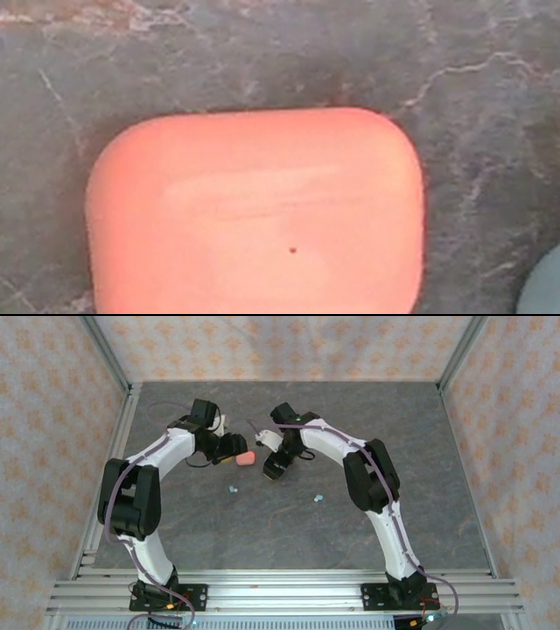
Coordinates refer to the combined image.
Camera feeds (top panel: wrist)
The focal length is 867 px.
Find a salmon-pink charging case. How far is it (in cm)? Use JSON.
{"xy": [255, 242], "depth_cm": 14.1}
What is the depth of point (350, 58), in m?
0.17
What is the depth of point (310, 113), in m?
0.15
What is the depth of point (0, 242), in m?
0.14
